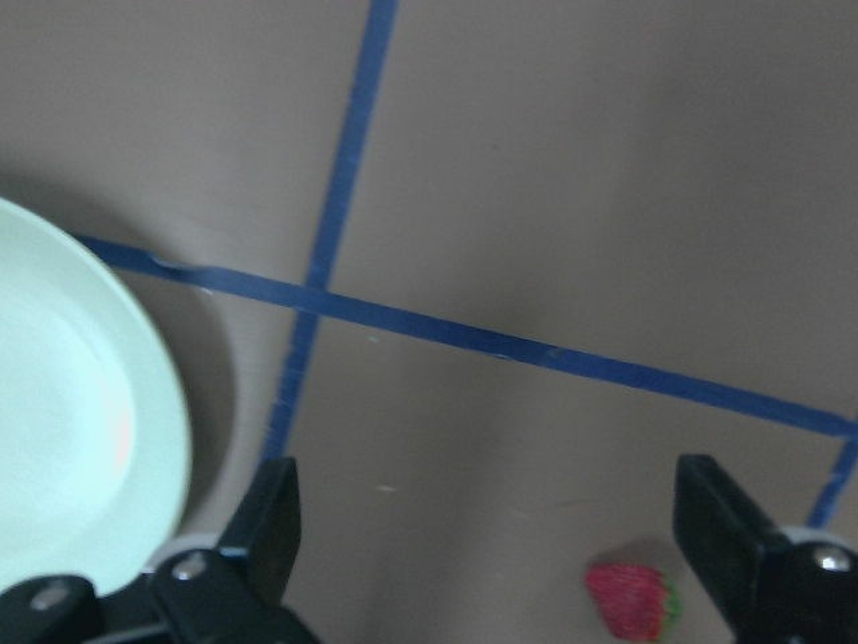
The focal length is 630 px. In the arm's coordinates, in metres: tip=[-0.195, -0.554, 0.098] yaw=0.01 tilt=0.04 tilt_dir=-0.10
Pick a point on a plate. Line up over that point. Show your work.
Plate: at (94, 415)
Spot straight below the gripper: (464, 364)
Gap right in the image ≈ -0.148 m
Gap up in the image ≈ -0.017 m
Image right, in the arm's axes = (cos(yaw), sin(yaw)) = (cos(0.01), sin(0.01)) = (1.000, 0.010)
Image up, in the arm's axes = (-sin(yaw), cos(yaw)) = (-0.010, 1.000)
Move = gap right × image right + gap up × image up = -0.148 × (1.000, 0.010) + (-0.017) × (-0.010, 1.000) = (-0.148, -0.018) m
Goal = tip + move = (-0.195, -0.554) + (-0.148, -0.018) = (-0.343, -0.572) m
Distance to move = √((-0.148)² + (-0.018)²) = 0.149 m
Lined up to begin with (within 0.02 m)? 0.149 ≥ 0.02, so no
